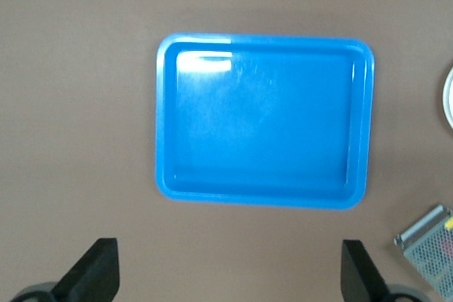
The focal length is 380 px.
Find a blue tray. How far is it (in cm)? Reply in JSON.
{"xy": [264, 115], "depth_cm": 61.7}
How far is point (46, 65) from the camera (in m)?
0.625
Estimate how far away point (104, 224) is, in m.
0.651
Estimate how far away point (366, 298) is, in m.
0.117
